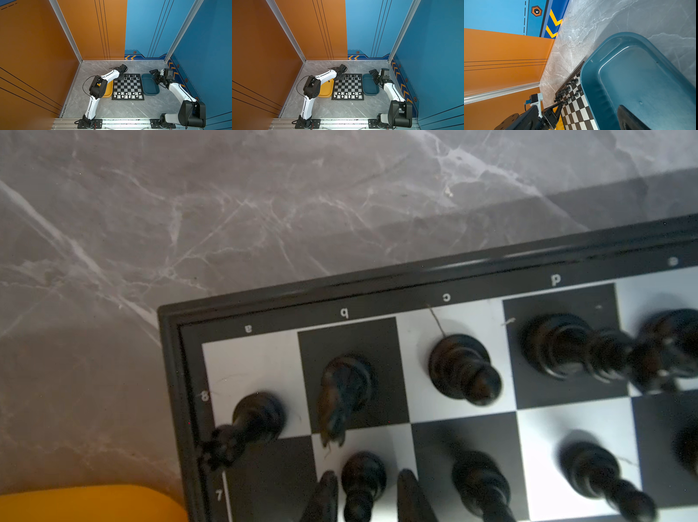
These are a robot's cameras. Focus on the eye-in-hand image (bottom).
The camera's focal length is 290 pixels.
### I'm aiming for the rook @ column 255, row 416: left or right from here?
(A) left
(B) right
A

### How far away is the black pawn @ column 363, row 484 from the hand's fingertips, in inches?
0.1 inches.

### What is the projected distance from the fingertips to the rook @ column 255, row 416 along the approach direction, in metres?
0.011 metres.

